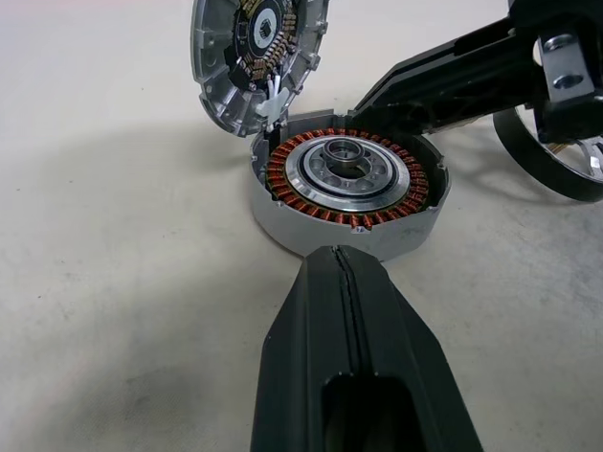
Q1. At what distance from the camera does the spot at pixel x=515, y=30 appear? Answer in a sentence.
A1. The spot at pixel x=515, y=30 lies at roughly 12.4 centimetres from the camera.

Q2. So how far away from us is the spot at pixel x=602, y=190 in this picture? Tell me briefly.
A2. The spot at pixel x=602, y=190 sits 19.3 centimetres from the camera.

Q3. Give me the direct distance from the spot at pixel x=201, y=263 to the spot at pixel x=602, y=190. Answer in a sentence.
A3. The straight-line distance between the spot at pixel x=201, y=263 and the spot at pixel x=602, y=190 is 20.4 centimetres.

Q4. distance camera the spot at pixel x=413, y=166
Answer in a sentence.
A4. The spot at pixel x=413, y=166 appears at a camera distance of 18.6 centimetres.

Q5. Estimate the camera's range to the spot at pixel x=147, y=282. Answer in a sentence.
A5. From the lens, the spot at pixel x=147, y=282 is about 15.4 centimetres away.

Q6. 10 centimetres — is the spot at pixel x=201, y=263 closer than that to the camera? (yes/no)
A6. No.

